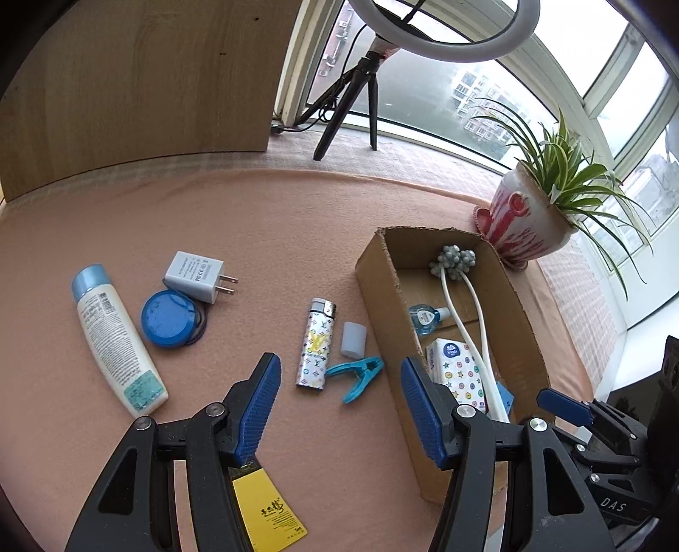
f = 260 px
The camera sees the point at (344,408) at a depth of 20.5 cm.
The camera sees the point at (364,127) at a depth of 47.1 cm.
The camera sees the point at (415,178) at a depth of 44.1 cm.
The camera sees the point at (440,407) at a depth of 7.7 cm.
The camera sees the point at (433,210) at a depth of 39.5 cm.
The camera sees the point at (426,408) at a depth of 8.0 cm.
